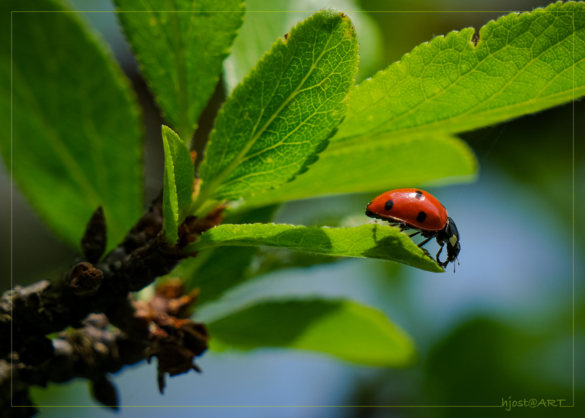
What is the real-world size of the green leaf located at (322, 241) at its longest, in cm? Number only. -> 1.9
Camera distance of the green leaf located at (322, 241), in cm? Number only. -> 5.4
